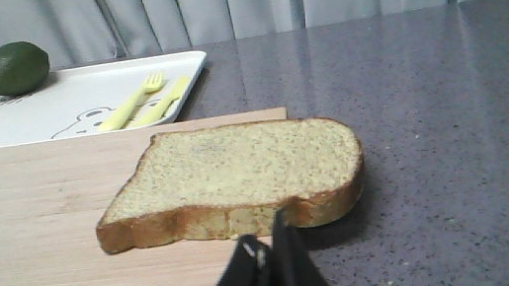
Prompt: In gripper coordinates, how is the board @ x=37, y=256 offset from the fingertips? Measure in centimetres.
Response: Left 12.7cm, down 8.6cm, forward 13.1cm

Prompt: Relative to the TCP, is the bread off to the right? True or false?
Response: False

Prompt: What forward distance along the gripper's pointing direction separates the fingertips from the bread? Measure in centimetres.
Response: 15.7cm

